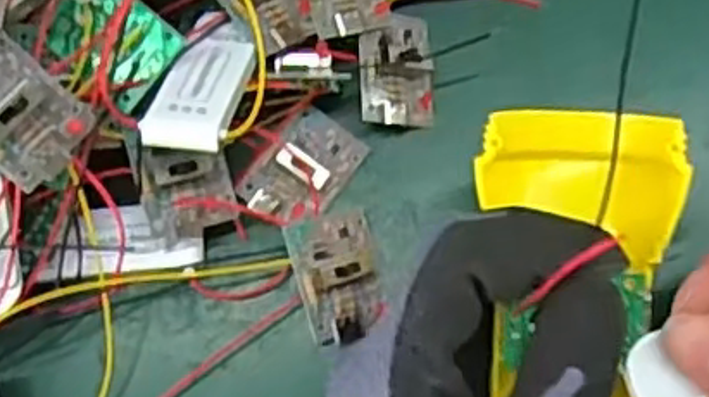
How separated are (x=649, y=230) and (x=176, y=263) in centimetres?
14.0

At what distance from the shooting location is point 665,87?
1.034 ft

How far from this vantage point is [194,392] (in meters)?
0.310

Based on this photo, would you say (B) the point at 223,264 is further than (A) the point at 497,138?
Yes

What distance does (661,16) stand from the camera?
317mm

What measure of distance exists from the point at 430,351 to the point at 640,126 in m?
0.076

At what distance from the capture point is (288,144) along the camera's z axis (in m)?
0.303

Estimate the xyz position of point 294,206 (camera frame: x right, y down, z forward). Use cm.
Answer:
(-1.8, 0.2, 30.7)

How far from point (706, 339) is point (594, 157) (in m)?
0.051

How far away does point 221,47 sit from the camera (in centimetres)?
28.7

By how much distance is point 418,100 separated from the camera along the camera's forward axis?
309 millimetres

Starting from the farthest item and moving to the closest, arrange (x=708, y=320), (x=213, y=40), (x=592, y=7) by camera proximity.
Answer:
1. (x=592, y=7)
2. (x=213, y=40)
3. (x=708, y=320)

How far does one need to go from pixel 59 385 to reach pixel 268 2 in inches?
5.08

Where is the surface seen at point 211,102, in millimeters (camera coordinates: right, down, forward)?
(-37, -25, 269)

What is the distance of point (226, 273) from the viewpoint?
311 mm

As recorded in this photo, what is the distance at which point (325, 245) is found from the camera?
300mm

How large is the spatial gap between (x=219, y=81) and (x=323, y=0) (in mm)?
43

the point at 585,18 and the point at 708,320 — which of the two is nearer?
the point at 708,320

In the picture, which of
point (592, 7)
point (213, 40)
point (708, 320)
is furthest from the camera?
point (592, 7)

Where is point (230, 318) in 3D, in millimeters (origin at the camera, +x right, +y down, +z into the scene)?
(-37, 36, 311)

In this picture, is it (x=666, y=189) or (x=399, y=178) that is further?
(x=399, y=178)

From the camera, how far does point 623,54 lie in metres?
0.318
